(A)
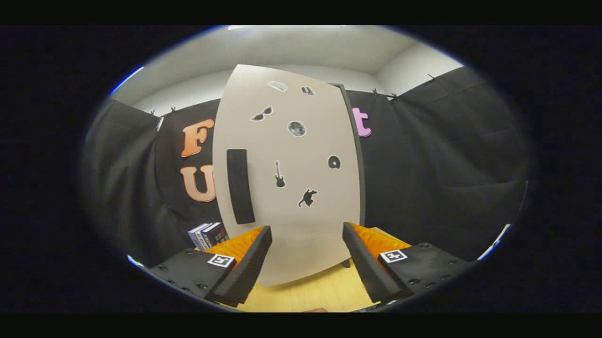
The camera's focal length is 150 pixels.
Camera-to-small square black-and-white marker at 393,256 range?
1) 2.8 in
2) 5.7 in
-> 1
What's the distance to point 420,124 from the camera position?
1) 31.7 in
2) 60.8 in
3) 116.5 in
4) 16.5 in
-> 1
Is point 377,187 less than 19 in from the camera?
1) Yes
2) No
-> 2
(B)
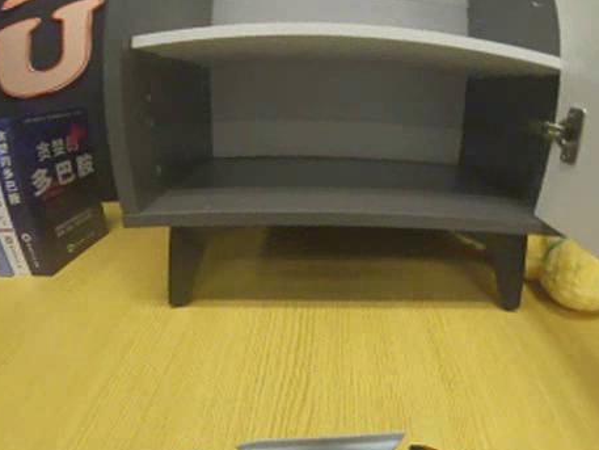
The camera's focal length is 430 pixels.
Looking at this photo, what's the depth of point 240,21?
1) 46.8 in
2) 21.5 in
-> 2
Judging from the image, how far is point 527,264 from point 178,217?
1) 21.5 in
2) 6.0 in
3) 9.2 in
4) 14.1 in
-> 4
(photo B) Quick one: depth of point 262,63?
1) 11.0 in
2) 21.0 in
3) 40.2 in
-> 2
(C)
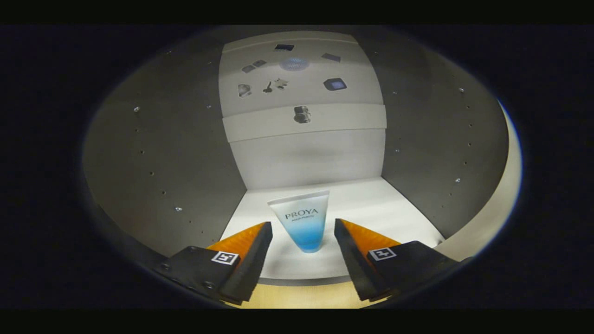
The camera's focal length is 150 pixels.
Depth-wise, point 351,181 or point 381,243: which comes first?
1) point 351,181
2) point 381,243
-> 2
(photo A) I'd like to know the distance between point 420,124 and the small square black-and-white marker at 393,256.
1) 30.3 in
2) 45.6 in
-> 2
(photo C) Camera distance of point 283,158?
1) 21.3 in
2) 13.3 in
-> 2
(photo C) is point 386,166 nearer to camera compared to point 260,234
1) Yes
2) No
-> 2
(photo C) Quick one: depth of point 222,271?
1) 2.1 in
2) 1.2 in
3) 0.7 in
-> 1
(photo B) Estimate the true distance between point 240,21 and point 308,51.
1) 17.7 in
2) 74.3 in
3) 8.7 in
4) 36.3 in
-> 3
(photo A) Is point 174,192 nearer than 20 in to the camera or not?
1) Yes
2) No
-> 2
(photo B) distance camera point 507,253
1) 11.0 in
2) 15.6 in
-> 2
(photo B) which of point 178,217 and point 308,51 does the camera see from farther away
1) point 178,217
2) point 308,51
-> 2
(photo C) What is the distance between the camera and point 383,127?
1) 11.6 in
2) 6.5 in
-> 1
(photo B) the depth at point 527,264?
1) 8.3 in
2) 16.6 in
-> 2
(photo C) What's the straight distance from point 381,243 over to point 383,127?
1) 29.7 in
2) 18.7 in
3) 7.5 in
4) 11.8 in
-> 4
